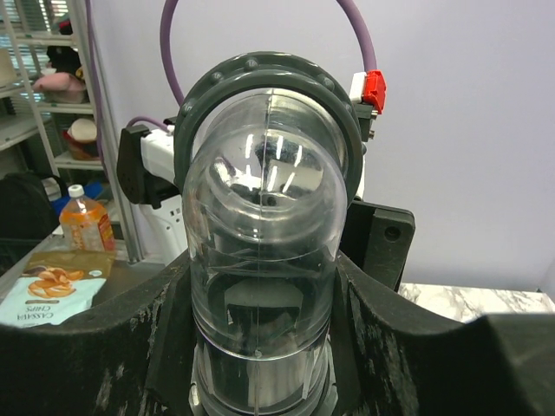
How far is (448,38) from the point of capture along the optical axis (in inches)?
23.67

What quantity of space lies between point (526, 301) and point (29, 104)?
2912 mm

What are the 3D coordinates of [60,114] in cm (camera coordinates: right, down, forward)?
(-146.3, -63.3, 224.3)

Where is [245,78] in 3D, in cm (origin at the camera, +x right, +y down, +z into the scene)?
(-1.0, -4.0, 10.3)

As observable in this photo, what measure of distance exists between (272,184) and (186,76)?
66.2 centimetres

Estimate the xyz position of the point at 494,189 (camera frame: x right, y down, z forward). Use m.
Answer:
(0.471, -0.045, 0.739)

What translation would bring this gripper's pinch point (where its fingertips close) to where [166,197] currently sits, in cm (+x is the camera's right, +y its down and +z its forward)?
(-16.1, -3.8, 35.1)

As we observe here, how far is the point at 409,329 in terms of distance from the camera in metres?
0.06

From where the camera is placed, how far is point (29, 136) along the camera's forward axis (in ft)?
7.11

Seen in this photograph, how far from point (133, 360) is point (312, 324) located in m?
0.05

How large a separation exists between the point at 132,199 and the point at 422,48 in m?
0.56

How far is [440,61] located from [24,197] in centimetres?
209.6

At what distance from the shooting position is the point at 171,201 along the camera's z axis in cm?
50.6

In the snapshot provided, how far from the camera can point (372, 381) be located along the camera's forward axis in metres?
0.07

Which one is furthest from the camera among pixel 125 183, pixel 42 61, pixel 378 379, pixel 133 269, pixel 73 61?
pixel 42 61

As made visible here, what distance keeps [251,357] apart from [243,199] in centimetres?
4.7

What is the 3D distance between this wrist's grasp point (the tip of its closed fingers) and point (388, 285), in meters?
0.07

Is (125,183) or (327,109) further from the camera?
(125,183)

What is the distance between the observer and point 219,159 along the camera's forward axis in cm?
9.1

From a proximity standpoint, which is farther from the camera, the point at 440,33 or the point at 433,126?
the point at 433,126

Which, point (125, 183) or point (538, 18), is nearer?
point (125, 183)

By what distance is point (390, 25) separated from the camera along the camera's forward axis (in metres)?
0.60

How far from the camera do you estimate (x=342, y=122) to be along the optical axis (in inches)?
4.20

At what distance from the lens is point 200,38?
63.4cm

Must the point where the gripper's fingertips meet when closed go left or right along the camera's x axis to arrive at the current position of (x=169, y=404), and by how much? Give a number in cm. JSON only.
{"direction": "left", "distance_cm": 2.5}

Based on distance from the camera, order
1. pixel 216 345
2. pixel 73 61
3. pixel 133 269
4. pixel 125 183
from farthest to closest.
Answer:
pixel 73 61, pixel 133 269, pixel 125 183, pixel 216 345

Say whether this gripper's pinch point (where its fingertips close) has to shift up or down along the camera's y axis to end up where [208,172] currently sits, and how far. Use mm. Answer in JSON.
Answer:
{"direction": "up", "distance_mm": 29}
